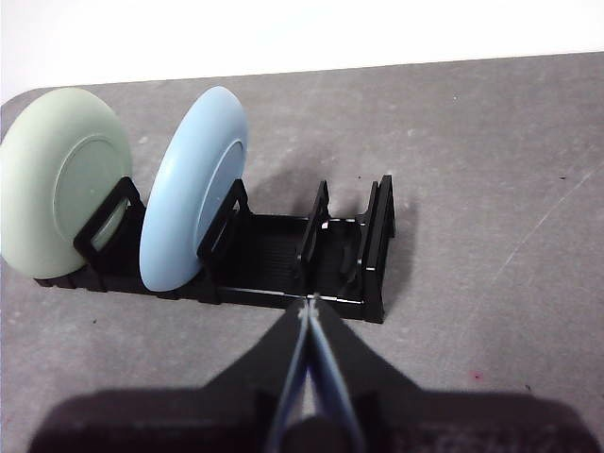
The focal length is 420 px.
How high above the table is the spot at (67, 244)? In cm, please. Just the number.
7.5
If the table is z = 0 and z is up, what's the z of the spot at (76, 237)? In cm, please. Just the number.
7.5
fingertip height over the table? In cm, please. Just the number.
23.8
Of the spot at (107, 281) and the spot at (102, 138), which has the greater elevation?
spot at (102, 138)
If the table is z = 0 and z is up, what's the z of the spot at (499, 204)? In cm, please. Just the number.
0.0
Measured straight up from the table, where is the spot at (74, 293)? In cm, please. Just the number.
0.0
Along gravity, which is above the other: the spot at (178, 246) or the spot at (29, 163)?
spot at (29, 163)
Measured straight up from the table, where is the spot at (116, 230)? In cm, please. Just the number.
3.0
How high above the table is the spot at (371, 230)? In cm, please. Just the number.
7.4
